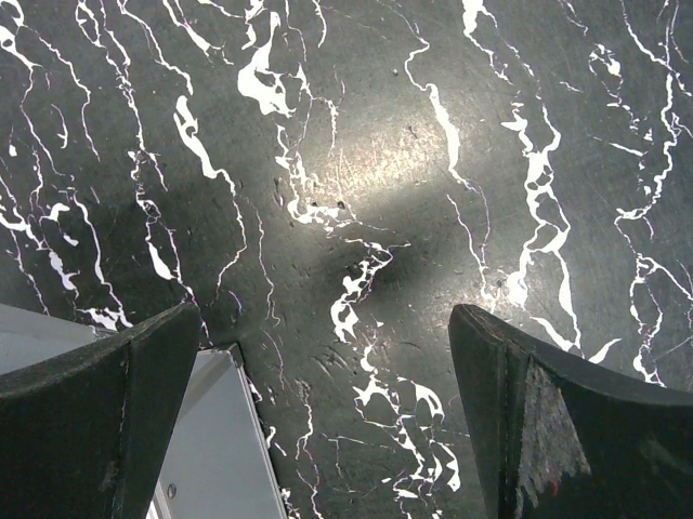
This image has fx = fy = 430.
- depth of point x=161, y=49
Use cm. Tell me briefly.
- In camera coordinates, point x=161, y=49 has a depth of 25.5 cm.
- Report the depth value at point x=515, y=175. Use cm. Tell me briefly.
- Point x=515, y=175 is at a depth of 24.4 cm.
- What depth does the camera see point x=162, y=41 at? Use cm. Tell me briefly.
- Along the camera's viewing axis, point x=162, y=41 is 25.4 cm out.
- What's the camera's distance to point x=340, y=205? Use cm. Tell me briefly.
- From where the picture was taken, point x=340, y=205 is about 25.8 cm away.
